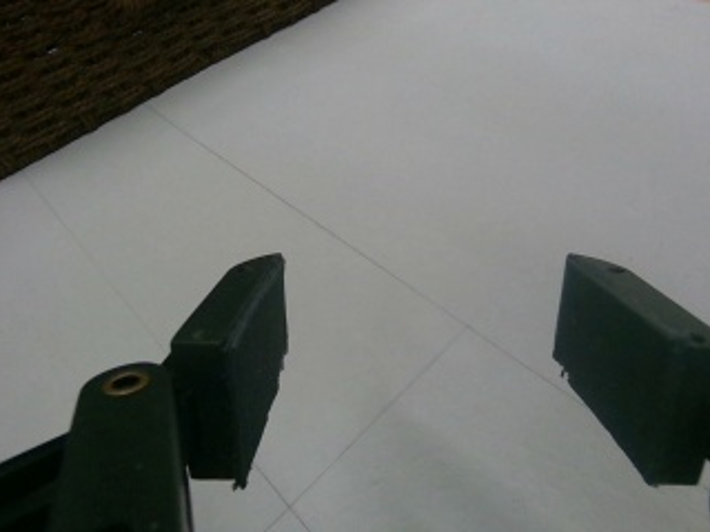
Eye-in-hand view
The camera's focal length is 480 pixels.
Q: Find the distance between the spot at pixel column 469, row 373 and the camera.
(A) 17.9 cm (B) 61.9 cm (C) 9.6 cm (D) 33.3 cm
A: (A) 17.9 cm
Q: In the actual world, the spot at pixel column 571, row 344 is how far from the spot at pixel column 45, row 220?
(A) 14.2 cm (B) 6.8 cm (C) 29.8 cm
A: (C) 29.8 cm
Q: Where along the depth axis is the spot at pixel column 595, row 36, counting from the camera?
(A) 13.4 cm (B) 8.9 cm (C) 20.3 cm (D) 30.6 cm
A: (D) 30.6 cm
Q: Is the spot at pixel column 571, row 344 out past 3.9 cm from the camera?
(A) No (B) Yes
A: (B) Yes
